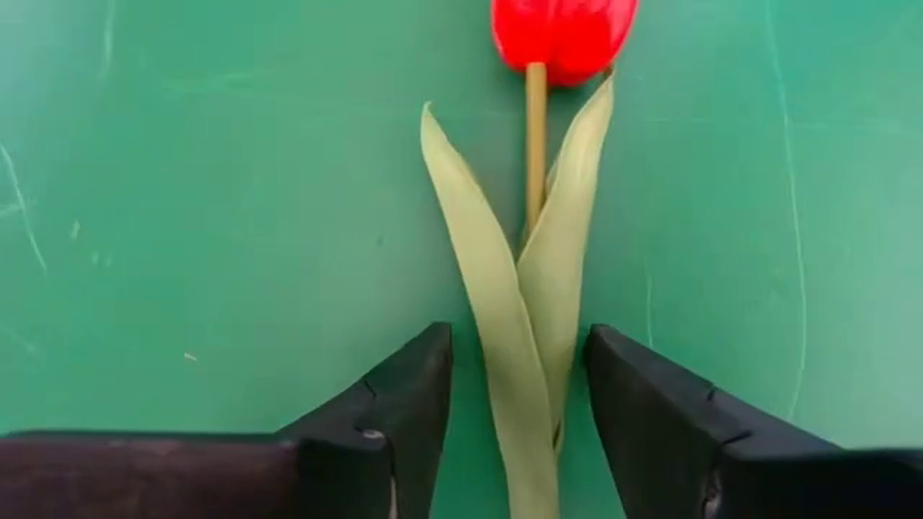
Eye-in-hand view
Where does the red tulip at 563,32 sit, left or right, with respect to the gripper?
right
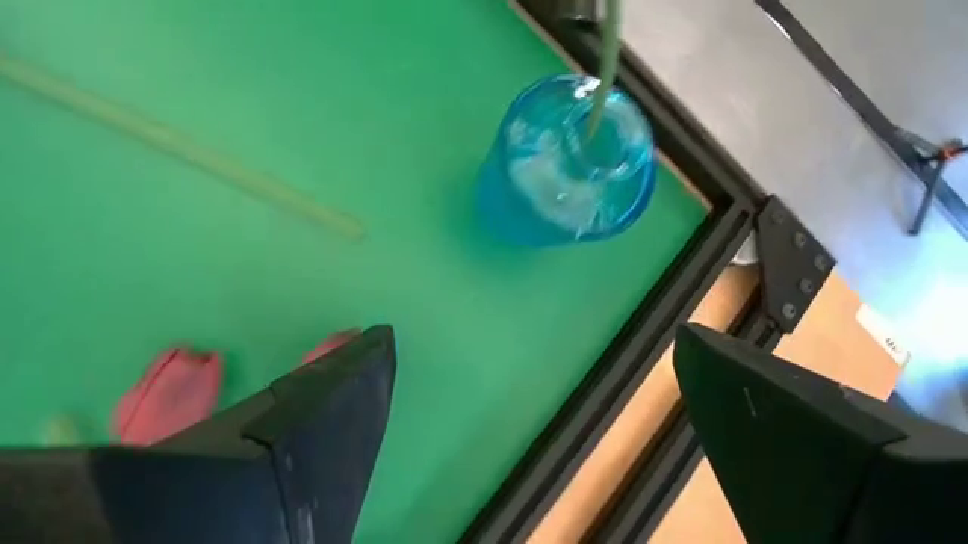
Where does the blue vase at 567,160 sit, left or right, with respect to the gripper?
right
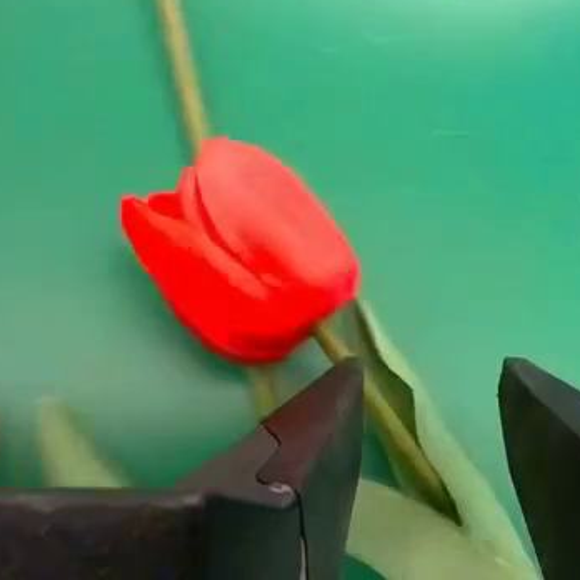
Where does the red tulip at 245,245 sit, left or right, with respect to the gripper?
left
